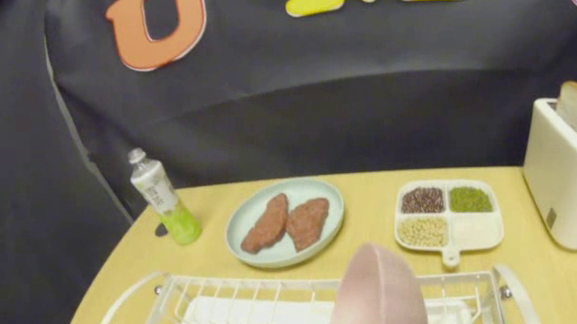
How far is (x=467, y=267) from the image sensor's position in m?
0.32

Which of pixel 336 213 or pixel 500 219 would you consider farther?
pixel 336 213

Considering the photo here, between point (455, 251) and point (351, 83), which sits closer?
point (455, 251)

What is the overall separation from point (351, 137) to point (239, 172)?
0.994 ft

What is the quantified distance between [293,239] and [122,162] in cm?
66.6

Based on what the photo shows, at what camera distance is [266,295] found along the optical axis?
0.37 metres

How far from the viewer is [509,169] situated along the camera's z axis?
47.5cm

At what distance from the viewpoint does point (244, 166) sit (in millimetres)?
767

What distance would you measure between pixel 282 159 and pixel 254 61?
0.888 ft

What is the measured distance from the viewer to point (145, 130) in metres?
0.76

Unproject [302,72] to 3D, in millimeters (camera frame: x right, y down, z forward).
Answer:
(18, -211, 606)

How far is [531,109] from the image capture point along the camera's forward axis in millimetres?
483

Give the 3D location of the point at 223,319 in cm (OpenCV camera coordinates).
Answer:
(-9.9, 22.5, 34.7)

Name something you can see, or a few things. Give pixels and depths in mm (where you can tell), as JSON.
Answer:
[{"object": "small clear plastic bottle", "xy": [163, 199]}, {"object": "short handle", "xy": [451, 256], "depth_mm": 330}, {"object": "round pale-green plate", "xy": [242, 239], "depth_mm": 502}, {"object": "white wire dish rack", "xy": [213, 306]}]

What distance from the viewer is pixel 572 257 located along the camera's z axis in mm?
257

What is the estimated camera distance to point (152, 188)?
0.49 meters

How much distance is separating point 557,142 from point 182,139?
0.77m

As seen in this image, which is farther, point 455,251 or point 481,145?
point 481,145
